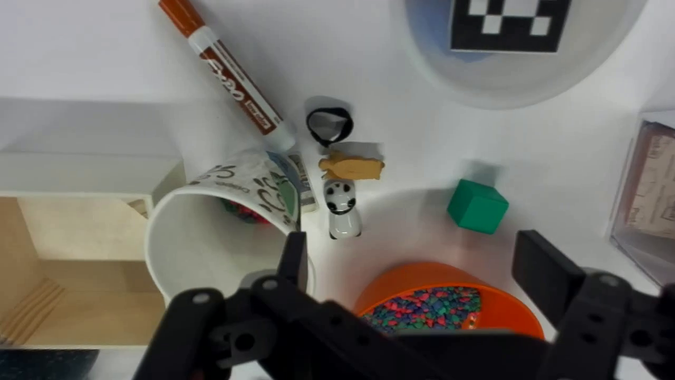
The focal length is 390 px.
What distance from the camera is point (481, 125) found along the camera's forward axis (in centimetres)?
29.3

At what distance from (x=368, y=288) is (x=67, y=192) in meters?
0.237

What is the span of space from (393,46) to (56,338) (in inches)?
13.03

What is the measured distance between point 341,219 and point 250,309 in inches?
7.82

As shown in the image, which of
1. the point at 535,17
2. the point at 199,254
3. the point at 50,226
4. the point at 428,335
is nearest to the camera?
the point at 428,335

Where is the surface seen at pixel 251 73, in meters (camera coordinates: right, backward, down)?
(-0.061, -0.268, -0.083)

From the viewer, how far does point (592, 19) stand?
0.615 feet

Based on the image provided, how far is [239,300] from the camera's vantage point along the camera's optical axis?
115 millimetres

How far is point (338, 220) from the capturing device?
0.308m

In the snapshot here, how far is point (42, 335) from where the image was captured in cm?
29.8

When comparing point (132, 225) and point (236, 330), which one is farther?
point (132, 225)

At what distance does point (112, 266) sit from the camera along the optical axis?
0.333 meters

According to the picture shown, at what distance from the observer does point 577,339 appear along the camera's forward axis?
0.274 ft

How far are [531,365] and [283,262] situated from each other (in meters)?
0.077

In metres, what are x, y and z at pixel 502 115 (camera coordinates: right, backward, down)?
(0.122, -0.291, -0.058)

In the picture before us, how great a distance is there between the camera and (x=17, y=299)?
0.990 feet

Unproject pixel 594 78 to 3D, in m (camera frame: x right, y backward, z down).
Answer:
(0.183, -0.279, -0.082)

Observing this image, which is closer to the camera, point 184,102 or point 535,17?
point 535,17

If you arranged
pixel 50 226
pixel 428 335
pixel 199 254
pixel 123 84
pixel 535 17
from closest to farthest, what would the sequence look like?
pixel 428 335 → pixel 535 17 → pixel 199 254 → pixel 123 84 → pixel 50 226

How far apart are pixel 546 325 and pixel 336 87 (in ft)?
1.010

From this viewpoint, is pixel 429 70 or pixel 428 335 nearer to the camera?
pixel 428 335

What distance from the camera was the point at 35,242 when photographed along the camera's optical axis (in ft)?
1.042

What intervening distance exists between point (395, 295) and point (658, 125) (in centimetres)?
22.0
